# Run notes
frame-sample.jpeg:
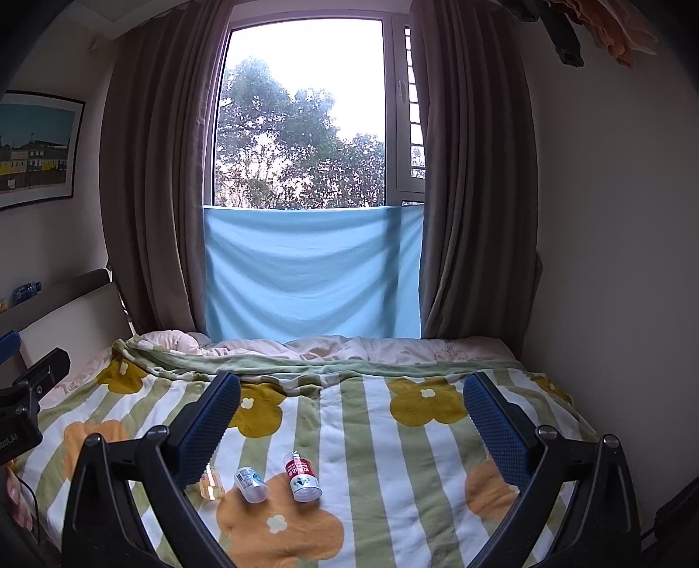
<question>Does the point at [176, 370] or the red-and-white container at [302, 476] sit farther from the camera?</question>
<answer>point at [176, 370]</answer>
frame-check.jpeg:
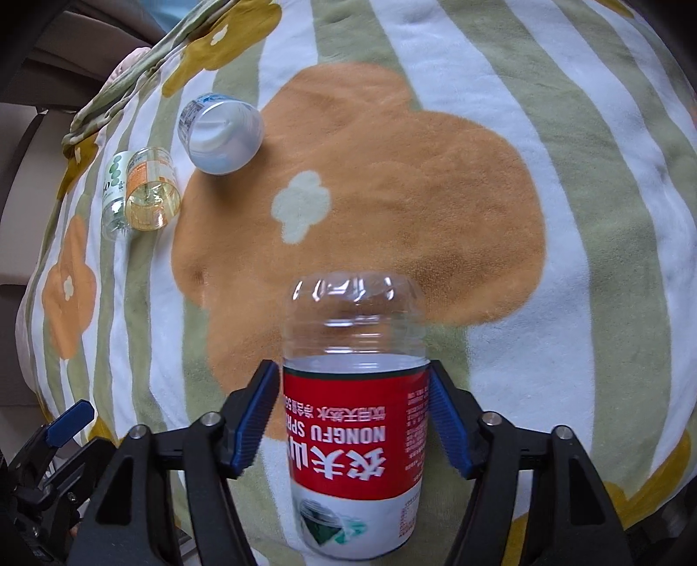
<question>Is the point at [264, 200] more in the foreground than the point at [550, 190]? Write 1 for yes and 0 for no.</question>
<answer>0</answer>
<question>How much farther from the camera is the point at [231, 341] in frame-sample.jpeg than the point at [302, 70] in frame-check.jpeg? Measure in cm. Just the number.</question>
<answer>81.5</answer>
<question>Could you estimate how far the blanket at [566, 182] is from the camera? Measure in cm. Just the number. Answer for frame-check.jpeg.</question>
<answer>10.0</answer>
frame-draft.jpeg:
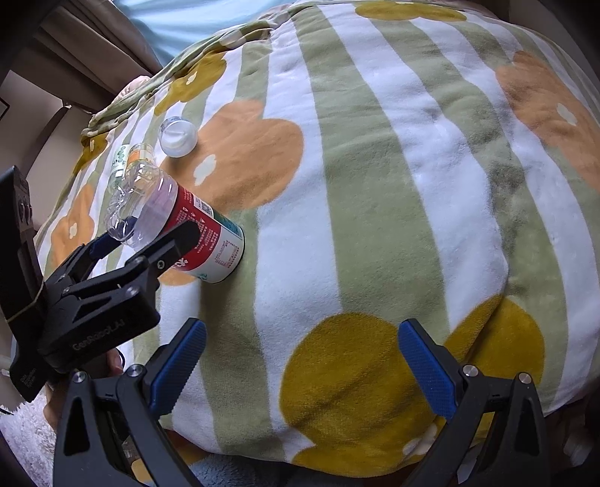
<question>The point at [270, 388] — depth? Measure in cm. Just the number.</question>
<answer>15.8</answer>
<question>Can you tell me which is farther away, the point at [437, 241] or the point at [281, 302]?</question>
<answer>point at [281, 302]</answer>
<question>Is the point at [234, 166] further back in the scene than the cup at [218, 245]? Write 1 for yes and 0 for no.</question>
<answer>1</answer>
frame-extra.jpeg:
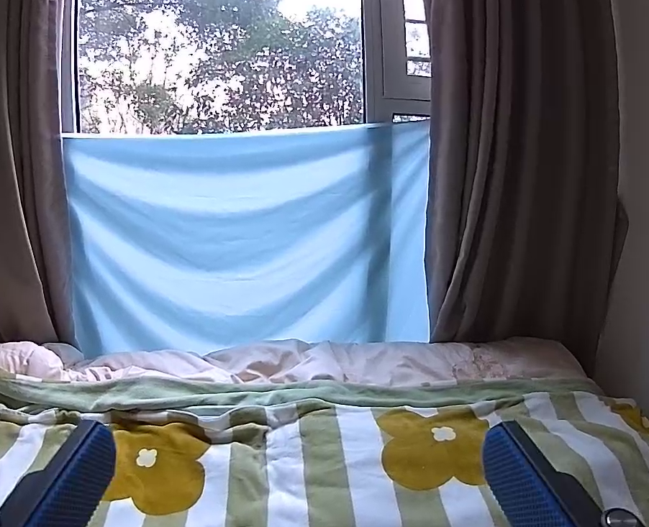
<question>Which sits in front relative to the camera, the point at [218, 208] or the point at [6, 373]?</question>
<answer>point at [6, 373]</answer>
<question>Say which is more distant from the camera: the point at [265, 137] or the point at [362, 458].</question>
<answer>point at [265, 137]</answer>
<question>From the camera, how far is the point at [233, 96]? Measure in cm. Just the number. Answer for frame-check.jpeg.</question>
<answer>19.5</answer>
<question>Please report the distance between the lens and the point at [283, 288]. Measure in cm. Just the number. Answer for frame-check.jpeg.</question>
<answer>15.5</answer>
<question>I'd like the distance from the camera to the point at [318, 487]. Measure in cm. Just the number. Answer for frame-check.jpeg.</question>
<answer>7.9</answer>
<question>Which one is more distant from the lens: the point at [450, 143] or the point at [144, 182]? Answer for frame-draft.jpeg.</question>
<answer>point at [450, 143]</answer>
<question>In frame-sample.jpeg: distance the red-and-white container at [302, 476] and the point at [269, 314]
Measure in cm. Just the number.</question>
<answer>86.0</answer>
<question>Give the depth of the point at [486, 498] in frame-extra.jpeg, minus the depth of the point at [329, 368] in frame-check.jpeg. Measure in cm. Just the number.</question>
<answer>49.8</answer>
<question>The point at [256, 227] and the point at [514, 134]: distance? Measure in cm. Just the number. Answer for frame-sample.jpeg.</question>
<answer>120.6</answer>
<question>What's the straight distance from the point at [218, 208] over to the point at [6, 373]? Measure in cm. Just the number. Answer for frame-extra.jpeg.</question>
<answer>68.0</answer>
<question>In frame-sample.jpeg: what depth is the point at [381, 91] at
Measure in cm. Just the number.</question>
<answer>102.3</answer>
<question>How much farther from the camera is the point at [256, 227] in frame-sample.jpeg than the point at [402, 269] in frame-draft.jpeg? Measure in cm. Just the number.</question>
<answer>95.8</answer>
